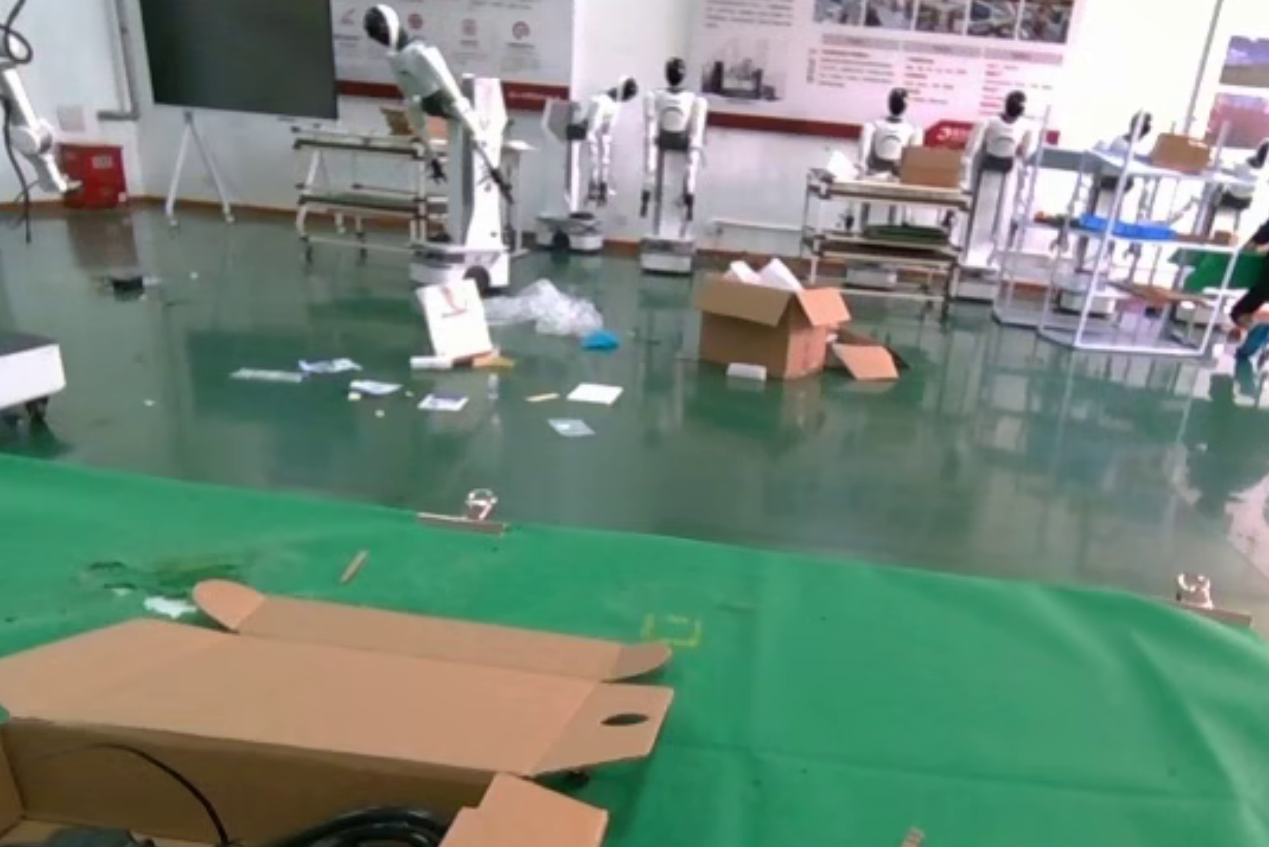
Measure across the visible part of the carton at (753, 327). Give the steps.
Real size ≈ 58.5 cm
Edge pixels: (702, 321), (827, 336)
Size in the image = √((827 - 702)² + (336 - 321)²) = 126 px
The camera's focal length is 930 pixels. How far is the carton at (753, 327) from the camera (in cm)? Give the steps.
Depth = focal length · real size / size in the image = 930 · 58.5 / 126 = 431.8 cm
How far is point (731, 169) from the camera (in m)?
5.671
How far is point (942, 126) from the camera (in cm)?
540.1
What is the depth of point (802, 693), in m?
0.570
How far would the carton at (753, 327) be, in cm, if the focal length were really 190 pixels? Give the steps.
Depth = focal length · real size / size in the image = 190 · 58.5 / 126 = 88.2 cm
